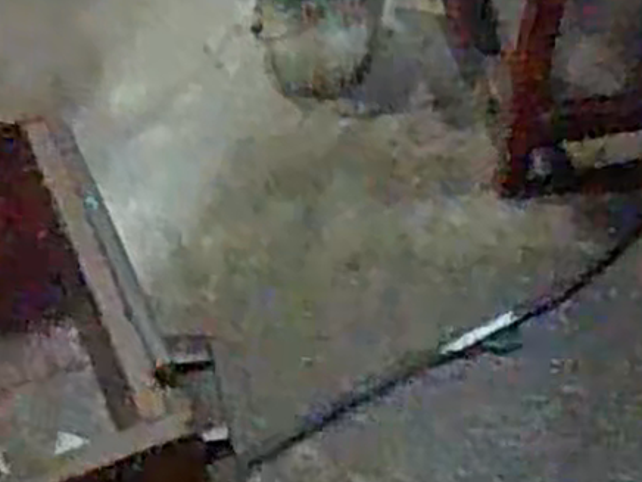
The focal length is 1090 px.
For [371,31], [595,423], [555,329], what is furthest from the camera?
[371,31]

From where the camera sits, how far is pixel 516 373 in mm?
1533

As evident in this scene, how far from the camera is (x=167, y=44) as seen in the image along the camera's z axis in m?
1.943

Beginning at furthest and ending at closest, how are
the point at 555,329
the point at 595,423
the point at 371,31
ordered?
the point at 371,31 → the point at 555,329 → the point at 595,423

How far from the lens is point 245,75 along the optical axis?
1.915 meters

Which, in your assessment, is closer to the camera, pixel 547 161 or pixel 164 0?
pixel 547 161

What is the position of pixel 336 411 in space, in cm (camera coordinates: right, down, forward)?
(2.2, 23.9, 152.4)

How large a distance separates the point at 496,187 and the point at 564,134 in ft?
0.458

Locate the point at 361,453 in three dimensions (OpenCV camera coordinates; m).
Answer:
(0.056, 0.291, 1.495)

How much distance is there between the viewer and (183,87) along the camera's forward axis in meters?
1.912

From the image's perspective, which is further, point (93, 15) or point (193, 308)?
point (93, 15)

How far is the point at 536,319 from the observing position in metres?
1.625

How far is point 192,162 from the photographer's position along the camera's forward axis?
1.838m

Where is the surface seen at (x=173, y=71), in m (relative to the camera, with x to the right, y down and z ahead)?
(-0.258, -0.296, 1.920)

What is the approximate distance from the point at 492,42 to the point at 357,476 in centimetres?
74.2

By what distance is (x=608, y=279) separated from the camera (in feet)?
5.693

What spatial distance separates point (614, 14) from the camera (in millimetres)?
1719

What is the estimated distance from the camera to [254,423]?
4.863ft

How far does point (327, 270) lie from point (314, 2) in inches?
18.99

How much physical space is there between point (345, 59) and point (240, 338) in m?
0.562

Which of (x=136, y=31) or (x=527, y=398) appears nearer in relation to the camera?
(x=527, y=398)

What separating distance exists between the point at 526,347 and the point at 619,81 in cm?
48.0

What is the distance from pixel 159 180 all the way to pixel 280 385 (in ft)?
1.522
